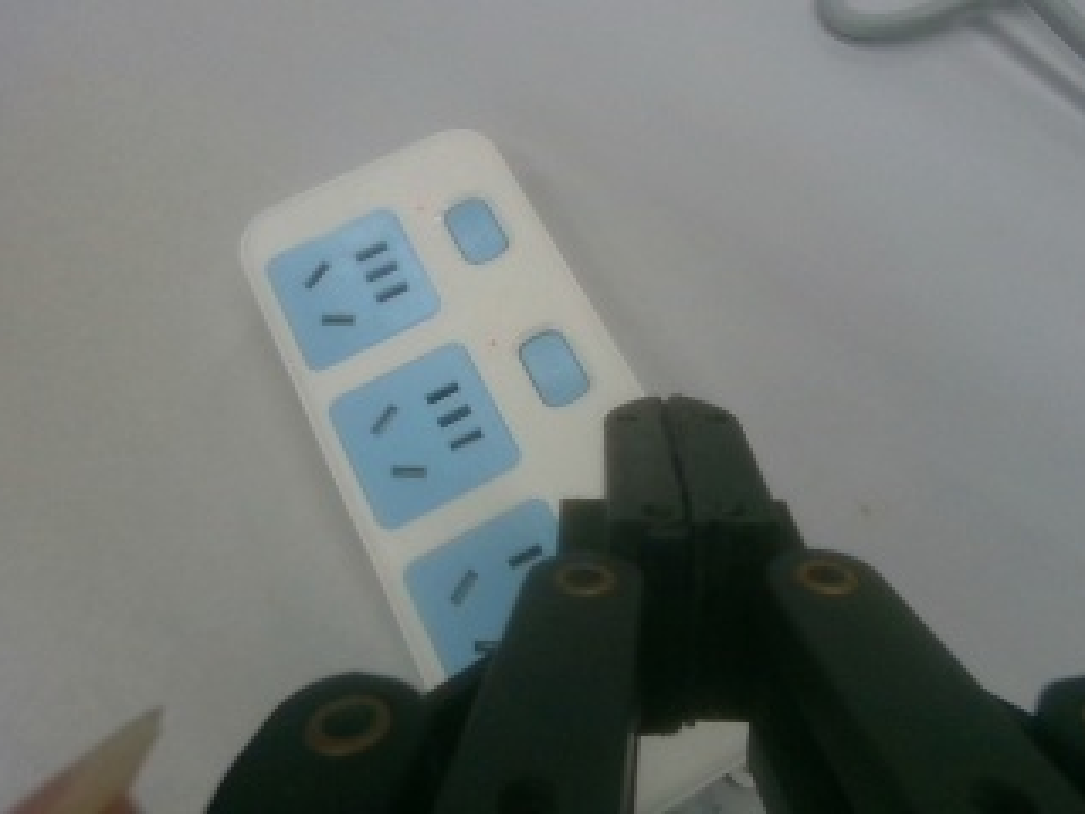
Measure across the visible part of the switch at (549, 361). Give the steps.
True size ~ 1.8 cm
Edge pixels: (536, 334), (570, 401)
Size in the image = sqrt((570 - 536)**2 + (401 - 334)**2) = 75 px
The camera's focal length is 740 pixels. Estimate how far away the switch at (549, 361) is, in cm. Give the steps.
Depth = focal length * true size / size in the image = 740 * 1.8 / 75 = 17.8 cm
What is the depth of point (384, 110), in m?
0.230
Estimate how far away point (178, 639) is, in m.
0.179
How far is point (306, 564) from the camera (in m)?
0.185
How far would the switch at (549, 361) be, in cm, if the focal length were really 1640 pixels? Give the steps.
Depth = focal length * true size / size in the image = 1640 * 1.8 / 75 = 39.4 cm
